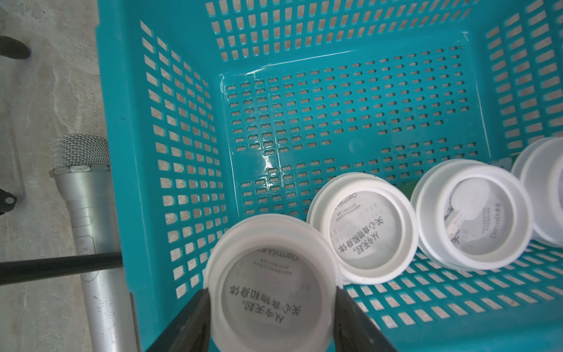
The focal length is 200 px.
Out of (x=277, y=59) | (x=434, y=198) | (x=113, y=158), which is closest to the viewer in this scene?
(x=113, y=158)

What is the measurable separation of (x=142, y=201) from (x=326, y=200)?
0.109 m

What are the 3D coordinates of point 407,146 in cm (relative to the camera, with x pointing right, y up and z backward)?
(13.8, 3.6, -20.3)

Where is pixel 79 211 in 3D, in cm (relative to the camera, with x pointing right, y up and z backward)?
(-17.1, -2.3, -17.3)

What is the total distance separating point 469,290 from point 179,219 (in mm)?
211

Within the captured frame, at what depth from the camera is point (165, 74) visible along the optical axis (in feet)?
0.466

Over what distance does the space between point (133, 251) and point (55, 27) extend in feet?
0.915

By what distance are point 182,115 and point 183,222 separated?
0.255ft

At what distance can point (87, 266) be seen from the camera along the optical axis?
0.152m

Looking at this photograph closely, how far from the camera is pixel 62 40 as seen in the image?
0.708 feet

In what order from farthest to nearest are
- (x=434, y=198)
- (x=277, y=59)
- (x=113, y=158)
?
1. (x=277, y=59)
2. (x=434, y=198)
3. (x=113, y=158)

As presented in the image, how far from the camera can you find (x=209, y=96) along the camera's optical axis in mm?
199

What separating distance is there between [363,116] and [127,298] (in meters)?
0.290

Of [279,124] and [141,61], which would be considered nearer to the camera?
[141,61]

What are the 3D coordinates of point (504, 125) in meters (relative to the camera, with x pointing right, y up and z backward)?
(0.224, 0.052, -0.192)

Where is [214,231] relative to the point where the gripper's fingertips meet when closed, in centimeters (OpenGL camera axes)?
(-5.2, 1.2, -7.5)

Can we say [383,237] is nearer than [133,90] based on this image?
No

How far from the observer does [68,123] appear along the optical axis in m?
0.212

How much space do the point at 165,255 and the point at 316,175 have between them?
14.7cm

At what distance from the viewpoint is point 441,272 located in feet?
0.522

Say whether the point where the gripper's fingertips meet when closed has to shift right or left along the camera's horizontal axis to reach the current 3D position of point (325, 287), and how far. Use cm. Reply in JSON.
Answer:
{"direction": "right", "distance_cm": 2.1}

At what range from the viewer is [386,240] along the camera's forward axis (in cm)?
13.4

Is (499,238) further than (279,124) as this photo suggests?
No

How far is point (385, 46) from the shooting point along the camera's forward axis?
0.675 ft

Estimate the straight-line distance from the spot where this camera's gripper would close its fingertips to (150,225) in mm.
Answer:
76

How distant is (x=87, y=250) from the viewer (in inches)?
6.78

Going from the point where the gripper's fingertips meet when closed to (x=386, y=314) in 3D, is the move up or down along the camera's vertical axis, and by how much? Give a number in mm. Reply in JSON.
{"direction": "down", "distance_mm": 33}
